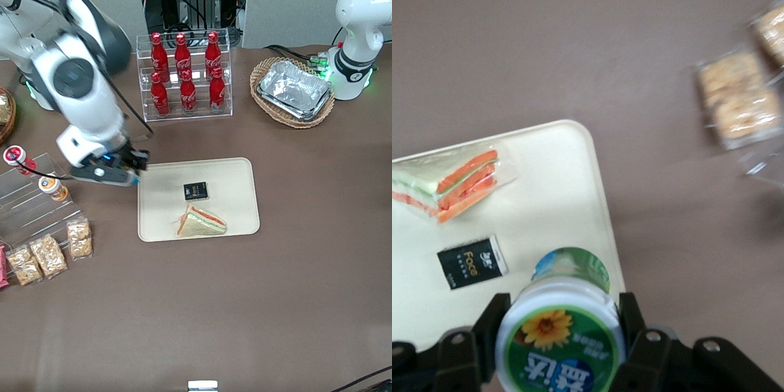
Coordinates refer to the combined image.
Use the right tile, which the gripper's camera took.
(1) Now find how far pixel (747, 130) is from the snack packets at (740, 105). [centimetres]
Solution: 2.9 cm.
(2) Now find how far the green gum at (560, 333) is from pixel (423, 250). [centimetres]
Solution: 37.4 cm.
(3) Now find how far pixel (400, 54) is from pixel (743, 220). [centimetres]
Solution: 49.2 cm.
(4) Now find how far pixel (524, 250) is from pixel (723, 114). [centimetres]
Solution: 30.2 cm.
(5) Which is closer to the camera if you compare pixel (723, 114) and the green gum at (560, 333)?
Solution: The green gum at (560, 333).
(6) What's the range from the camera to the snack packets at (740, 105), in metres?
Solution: 0.350 m.
